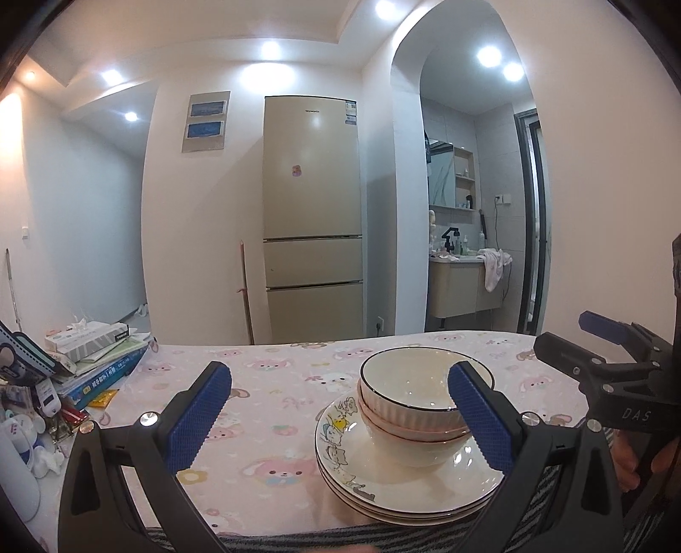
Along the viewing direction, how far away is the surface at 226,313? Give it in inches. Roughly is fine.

~66 in

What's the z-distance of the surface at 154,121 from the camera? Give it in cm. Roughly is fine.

~129 cm

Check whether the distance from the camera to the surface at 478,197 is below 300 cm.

yes

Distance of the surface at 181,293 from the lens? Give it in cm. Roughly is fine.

~159 cm

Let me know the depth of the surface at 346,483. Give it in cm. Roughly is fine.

~17 cm

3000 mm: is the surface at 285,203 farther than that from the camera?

no

